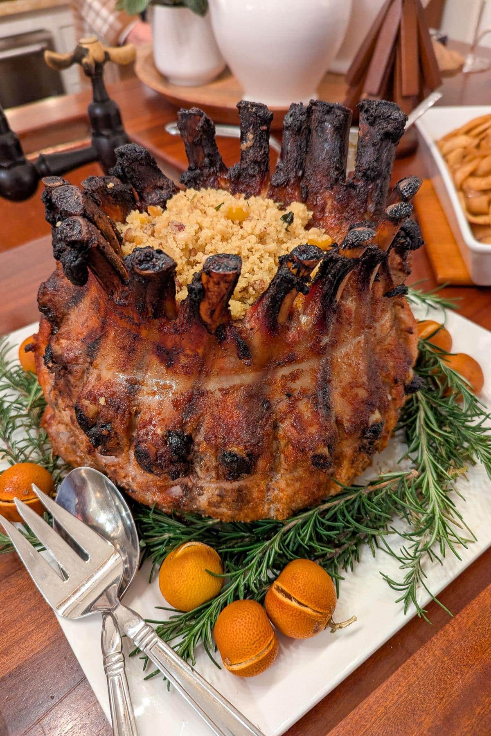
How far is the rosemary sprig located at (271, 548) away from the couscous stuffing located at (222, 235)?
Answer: approx 0.189 m
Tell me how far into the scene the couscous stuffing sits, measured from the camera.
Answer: It's about 0.435 m away.
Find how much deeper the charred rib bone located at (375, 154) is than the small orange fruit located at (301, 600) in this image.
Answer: 0.067 m more distance.
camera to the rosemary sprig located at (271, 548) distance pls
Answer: Close to 0.419 m.
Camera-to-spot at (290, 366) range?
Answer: The spot at (290, 366) sits about 0.409 m away.
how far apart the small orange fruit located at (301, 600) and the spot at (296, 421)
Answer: About 0.097 m.
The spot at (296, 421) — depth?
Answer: Maybe 0.410 m.
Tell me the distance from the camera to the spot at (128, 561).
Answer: About 0.423 m from the camera.
